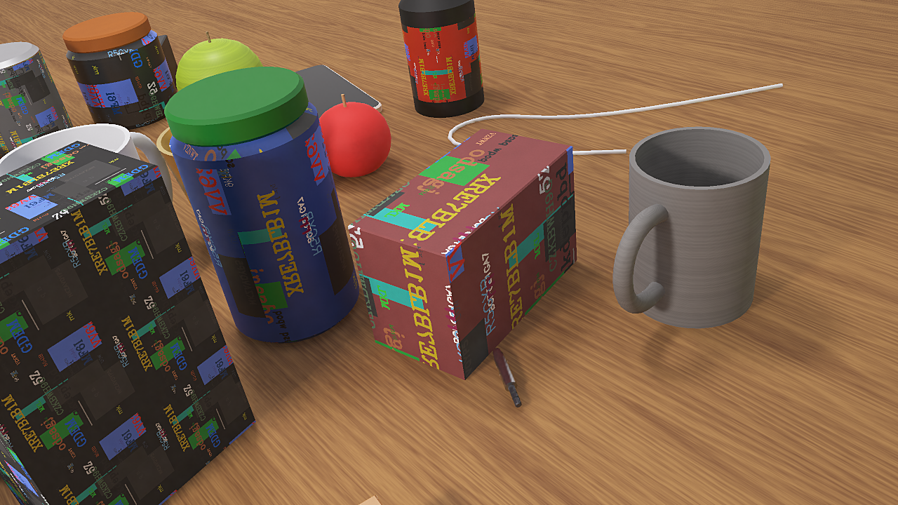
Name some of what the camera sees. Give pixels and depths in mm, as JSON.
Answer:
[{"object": "plug", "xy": [506, 375], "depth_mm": 392}, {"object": "mug", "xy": [692, 226], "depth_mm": 378}]

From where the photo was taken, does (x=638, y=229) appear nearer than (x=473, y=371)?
Yes

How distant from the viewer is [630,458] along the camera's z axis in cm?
34.7

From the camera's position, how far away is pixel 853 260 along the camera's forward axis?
44.5cm

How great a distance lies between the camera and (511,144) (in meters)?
0.444

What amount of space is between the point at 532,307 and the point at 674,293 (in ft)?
0.274

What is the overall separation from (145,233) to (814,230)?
0.392m

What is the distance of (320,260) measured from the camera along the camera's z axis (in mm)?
423

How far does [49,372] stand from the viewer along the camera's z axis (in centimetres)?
29.5

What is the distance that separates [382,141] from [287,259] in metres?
0.203

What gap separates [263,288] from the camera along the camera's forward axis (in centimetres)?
41.8

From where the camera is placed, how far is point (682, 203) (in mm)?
372

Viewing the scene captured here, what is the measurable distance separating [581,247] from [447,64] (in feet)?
0.822

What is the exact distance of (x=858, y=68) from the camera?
2.182ft

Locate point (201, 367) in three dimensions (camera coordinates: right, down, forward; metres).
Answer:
(-0.117, 0.054, 0.357)

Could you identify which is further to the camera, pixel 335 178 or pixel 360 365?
pixel 335 178

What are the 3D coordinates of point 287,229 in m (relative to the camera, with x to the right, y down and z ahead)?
(-0.086, -0.012, 0.401)

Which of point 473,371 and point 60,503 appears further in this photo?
point 473,371
